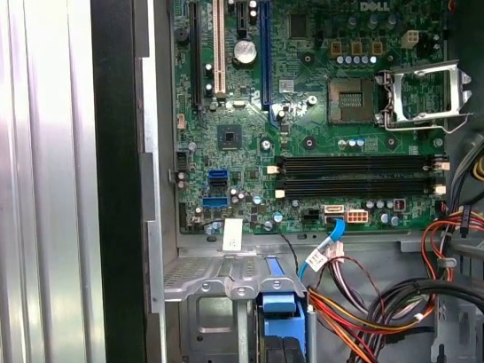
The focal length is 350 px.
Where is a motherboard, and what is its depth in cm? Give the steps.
Position in the image: (290, 145)
Endpoints: (175, 117), (424, 117)
Span in the image = 424 - 175 = 249 px
True span ≈ 21.8 cm
Depth = focal length · true span / span in the image = 350 · 21.8 / 249 = 30.6 cm
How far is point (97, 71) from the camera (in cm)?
15.6
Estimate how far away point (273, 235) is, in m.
0.324
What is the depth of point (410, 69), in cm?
30.4
